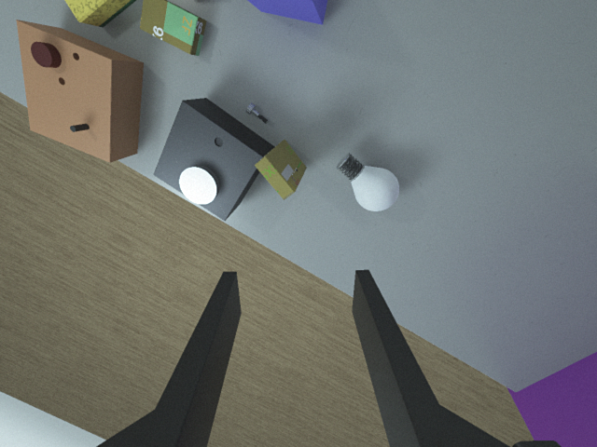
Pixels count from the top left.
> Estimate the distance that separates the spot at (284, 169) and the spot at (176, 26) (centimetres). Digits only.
20.5
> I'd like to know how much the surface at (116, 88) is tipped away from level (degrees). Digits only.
89
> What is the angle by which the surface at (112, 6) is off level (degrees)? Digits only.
90
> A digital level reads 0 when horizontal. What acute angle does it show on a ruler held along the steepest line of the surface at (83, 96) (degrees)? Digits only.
0
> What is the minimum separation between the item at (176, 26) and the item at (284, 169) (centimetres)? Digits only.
14.4
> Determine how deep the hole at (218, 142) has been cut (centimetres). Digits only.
0.4
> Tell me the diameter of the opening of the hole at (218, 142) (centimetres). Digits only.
1.1
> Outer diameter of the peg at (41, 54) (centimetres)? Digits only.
2.5
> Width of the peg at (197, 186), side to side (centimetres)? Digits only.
5.0
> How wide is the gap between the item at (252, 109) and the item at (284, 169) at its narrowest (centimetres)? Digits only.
3.0
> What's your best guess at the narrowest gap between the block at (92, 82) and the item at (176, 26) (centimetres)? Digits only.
3.9
